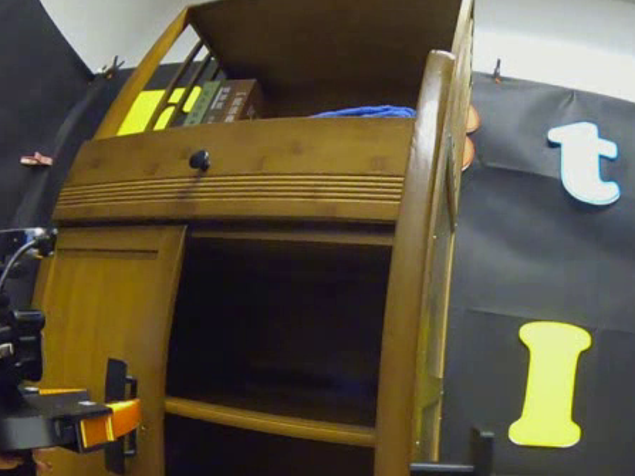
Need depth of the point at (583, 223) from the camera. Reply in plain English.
Somewhere near 96.4cm.
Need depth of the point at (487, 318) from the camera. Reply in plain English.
Somewhere near 94.3cm.
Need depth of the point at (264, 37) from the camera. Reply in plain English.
Somewhere near 93.1cm.
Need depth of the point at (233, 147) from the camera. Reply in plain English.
Somewhere near 56.7cm.
